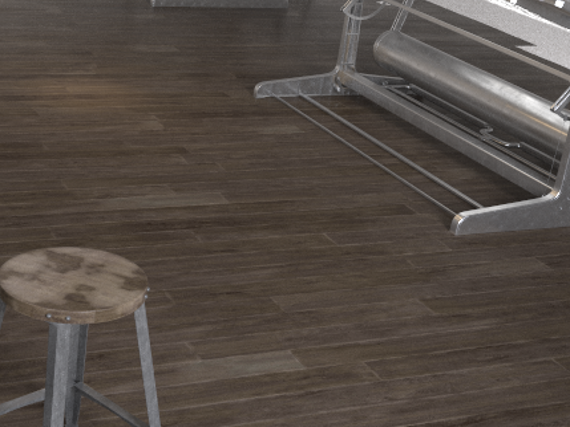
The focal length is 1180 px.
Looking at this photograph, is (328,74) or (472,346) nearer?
(472,346)

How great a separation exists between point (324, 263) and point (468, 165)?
143 centimetres

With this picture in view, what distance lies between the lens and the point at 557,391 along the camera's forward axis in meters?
3.34

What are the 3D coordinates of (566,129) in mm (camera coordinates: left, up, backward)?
(-1105, 332, -4709)

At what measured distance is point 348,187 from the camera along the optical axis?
4.72 m

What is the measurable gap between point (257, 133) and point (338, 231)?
111 centimetres

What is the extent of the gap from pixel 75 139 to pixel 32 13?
7.60ft

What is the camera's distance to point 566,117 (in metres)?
4.49

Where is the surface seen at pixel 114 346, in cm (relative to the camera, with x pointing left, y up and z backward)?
(47, -37, -324)

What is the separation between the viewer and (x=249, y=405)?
305 centimetres

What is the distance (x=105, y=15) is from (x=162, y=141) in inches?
93.3

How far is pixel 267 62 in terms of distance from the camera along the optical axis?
21.2ft

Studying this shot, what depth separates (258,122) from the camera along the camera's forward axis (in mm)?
5396

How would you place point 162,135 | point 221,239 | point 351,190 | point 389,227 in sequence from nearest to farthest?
point 221,239
point 389,227
point 351,190
point 162,135

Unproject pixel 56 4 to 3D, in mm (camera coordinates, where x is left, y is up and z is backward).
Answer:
(1415, 1296, -7210)

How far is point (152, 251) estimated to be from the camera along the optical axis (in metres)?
3.88

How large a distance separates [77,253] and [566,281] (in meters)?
2.11

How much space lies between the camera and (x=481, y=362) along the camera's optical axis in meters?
3.45

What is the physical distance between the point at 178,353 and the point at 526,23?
5.83 metres

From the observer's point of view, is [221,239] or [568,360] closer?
[568,360]

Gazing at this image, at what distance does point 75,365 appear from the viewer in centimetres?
273

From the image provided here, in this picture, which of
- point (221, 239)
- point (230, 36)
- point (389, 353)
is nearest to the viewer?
point (389, 353)

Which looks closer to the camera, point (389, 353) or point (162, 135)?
point (389, 353)
